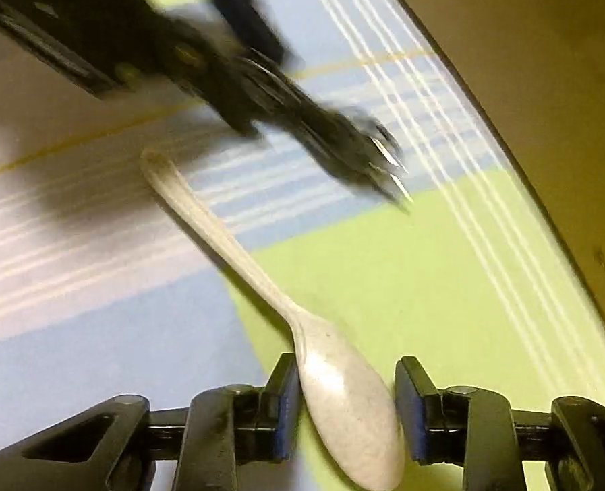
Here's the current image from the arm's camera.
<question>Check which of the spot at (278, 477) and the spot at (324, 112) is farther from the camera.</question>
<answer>The spot at (324, 112)</answer>
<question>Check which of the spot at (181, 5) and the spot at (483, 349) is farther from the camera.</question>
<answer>The spot at (181, 5)</answer>
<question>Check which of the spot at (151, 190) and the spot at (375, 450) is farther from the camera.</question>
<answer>The spot at (151, 190)</answer>
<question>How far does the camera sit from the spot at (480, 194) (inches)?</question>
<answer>7.6 in</answer>
